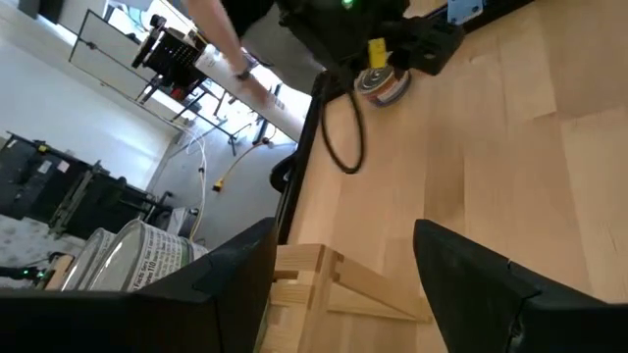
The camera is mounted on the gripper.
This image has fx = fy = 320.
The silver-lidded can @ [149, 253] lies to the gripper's left.
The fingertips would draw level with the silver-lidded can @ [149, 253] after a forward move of 53 mm.
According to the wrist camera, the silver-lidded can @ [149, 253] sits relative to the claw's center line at 42 mm down.
